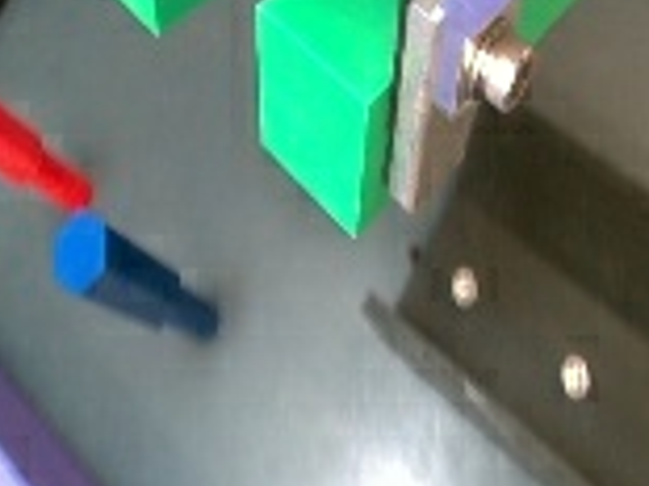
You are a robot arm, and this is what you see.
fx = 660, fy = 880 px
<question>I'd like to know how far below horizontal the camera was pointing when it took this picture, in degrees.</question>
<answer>69 degrees.</answer>
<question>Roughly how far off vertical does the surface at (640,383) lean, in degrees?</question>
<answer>89 degrees.</answer>
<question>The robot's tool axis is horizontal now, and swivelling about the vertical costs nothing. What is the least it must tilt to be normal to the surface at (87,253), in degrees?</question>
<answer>88 degrees.</answer>
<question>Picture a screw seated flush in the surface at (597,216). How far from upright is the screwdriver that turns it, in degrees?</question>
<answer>50 degrees.</answer>
